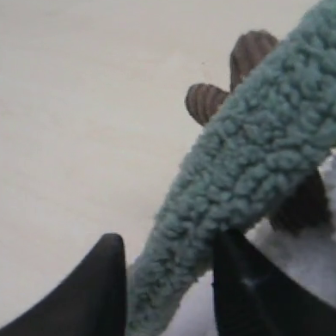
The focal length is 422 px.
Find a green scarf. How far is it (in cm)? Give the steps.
Pixel: (265, 137)
Edge pixels: (221, 107), (300, 183)
Span in pixels = sqrt((300 - 221)^2 + (183 - 107)^2) = 110 px
Actual span: about 2.4 cm
Distance = focal length * actual span / span in pixels = 422 * 2.4 / 110 = 9.2 cm
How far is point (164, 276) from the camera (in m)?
0.116
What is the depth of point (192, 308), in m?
0.215
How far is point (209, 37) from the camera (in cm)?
33.7
